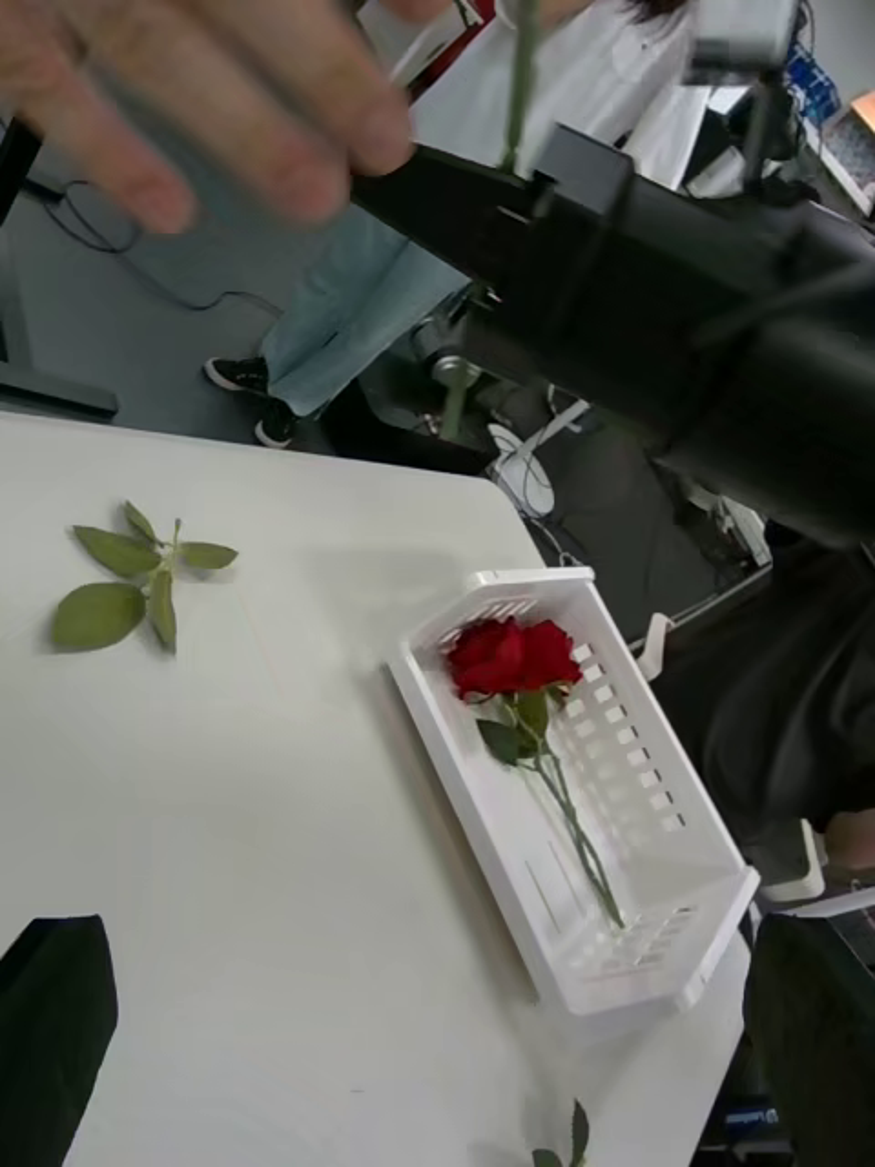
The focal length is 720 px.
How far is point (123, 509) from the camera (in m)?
0.521
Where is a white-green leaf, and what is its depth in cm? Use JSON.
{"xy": [86, 617], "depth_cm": 45.4}
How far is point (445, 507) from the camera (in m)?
0.866
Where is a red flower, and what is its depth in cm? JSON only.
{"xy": [487, 659], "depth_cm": 66.1}
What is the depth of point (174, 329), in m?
1.873
